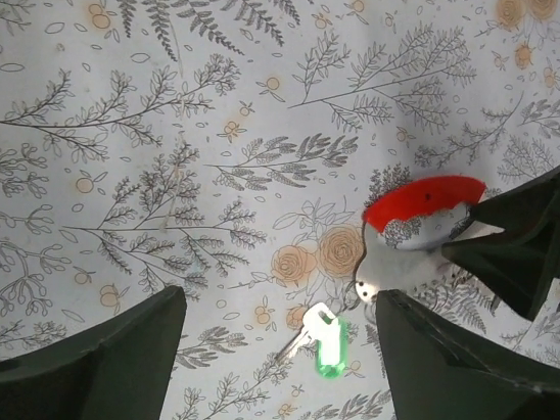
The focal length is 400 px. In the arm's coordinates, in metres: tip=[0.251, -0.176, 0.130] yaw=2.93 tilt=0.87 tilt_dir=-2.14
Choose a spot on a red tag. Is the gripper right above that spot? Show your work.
Red tag: at (425, 196)
Where the gripper would land: (210, 261)
Gap right in the picture ≈ 0.168 m
Gap up in the picture ≈ 0.046 m
Picture right, in the arm's axes = (cos(yaw), sin(yaw)) = (cos(2.93), sin(2.93)) = (-0.978, 0.210)
Picture up, in the arm's axes = (-sin(yaw), cos(yaw)) = (-0.210, -0.978)
Move = gap right × picture right + gap up × picture up = 0.168 × (-0.978, 0.210) + 0.046 × (-0.210, -0.978) = (-0.174, -0.010) m
Goal = tip + move = (0.251, -0.176) + (-0.174, -0.010) = (0.077, -0.186) m
Distance to move = √((-0.174)² + (-0.010)²) = 0.174 m
Lined up (within 0.02 m)? 0.174 ≥ 0.02, so no
